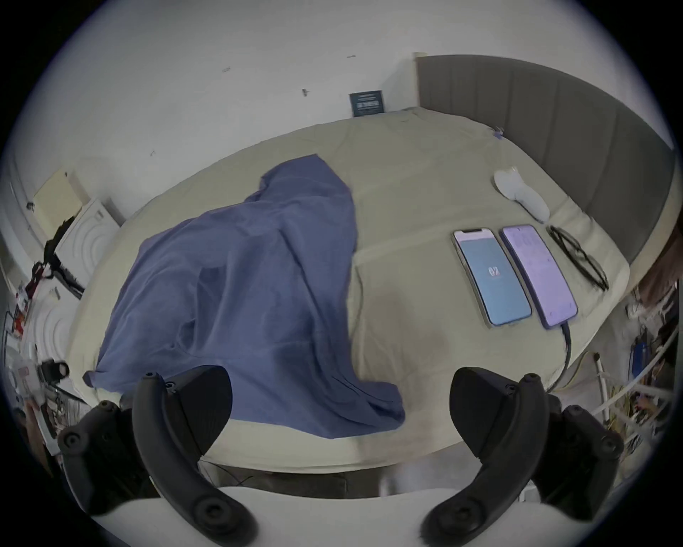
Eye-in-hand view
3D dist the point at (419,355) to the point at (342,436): 11.4 cm
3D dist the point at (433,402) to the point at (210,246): 41.9 cm
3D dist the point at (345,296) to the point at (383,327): 6.0 cm
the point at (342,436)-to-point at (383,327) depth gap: 6.3 cm
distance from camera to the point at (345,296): 24.5 cm
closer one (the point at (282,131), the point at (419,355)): the point at (419,355)
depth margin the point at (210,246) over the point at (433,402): 16.8 cm
